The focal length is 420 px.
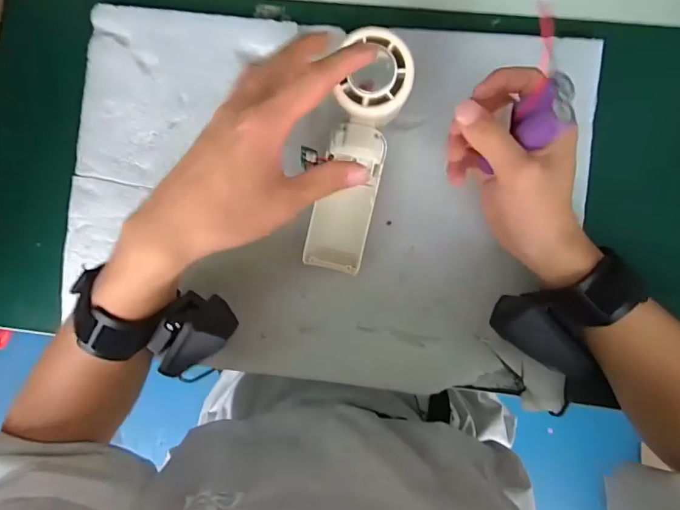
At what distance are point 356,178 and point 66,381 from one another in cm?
23.3

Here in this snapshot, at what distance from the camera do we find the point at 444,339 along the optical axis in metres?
0.331

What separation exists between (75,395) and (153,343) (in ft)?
0.208

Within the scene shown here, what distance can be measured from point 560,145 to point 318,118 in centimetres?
17.6

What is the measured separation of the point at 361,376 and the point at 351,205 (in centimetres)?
14.6

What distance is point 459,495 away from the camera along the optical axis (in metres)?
0.293

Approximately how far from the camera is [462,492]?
11.70 inches

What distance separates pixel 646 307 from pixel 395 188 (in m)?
0.188

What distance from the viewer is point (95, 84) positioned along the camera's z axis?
1.129 ft

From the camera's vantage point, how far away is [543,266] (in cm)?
27.5

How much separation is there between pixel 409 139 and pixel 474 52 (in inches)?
3.18

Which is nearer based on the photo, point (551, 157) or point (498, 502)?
point (551, 157)

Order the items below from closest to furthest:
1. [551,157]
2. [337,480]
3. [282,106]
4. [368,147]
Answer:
[282,106] < [551,157] < [337,480] < [368,147]

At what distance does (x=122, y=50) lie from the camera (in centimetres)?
34.2

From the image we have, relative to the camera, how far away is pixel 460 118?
257mm

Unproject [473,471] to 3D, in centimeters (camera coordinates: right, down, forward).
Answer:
(10.2, 16.5, 32.2)

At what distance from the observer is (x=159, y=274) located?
229mm

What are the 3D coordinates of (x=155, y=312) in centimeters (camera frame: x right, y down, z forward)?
(-11.6, 3.6, 26.6)

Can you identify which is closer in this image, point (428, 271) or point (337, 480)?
point (337, 480)

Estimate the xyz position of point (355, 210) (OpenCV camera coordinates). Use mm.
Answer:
(12, -33, 312)

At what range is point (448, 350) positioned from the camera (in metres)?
0.331

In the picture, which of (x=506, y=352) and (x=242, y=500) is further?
(x=506, y=352)

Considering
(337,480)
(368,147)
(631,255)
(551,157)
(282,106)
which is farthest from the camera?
(631,255)
